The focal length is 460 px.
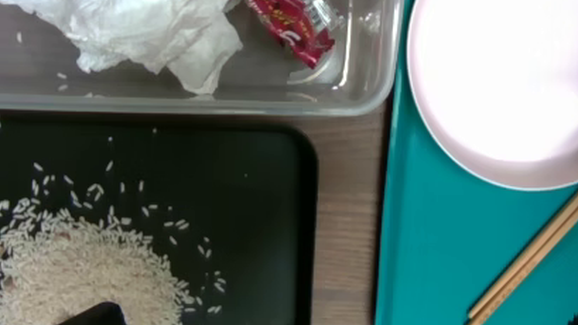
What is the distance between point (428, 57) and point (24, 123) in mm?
266

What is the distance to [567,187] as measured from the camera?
314 millimetres

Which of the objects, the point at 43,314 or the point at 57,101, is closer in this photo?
the point at 57,101

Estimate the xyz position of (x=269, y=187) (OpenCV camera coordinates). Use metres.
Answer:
(-0.012, 0.017, 0.321)

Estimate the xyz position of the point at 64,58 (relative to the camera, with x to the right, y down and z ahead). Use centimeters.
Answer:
(-13.7, -6.4, 30.4)

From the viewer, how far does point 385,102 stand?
0.312 m

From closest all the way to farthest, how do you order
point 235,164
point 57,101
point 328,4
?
point 57,101, point 328,4, point 235,164

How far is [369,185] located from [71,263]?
8.25 inches

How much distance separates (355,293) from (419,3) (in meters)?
0.206

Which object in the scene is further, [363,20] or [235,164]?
[235,164]

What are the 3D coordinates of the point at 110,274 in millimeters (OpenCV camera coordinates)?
(-120, 77, 331)

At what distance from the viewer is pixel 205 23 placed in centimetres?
25.3

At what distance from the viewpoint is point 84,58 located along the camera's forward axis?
29.4 centimetres

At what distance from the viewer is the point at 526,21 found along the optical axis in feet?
0.964

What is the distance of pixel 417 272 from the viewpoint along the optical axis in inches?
12.89

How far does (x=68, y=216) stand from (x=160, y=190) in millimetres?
63

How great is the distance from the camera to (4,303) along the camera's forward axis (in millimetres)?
335

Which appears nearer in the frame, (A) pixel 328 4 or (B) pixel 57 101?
(B) pixel 57 101

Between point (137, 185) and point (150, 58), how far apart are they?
100mm

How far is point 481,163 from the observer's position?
311mm

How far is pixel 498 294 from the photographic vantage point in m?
0.327

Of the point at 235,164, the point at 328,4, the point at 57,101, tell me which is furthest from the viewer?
the point at 235,164

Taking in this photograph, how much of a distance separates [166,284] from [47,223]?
0.285ft
